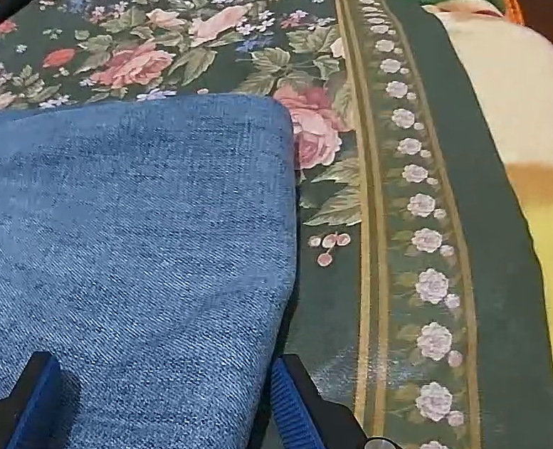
Give me the depth of the point at <207, 119>.
Answer:
17.6 centimeters
Range to the dark green bedspread near <176, 0>?
Answer:
36.8 centimeters
The faded blue denim pants near <48, 242> and the dark green bedspread near <176, 0>: distance?
Answer:
31.4 centimeters
how far is the point at <7, 435> from the point at <35, 398> in real life
Answer:
1.5 centimeters
